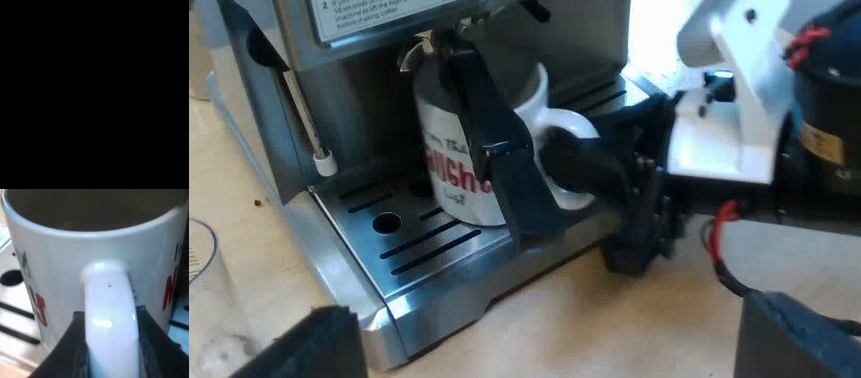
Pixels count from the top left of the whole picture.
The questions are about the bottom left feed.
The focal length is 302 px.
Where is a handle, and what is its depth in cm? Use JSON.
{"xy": [108, 304], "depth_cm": 9.6}
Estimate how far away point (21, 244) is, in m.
0.124
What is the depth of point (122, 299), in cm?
9.8
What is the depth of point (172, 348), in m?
0.079
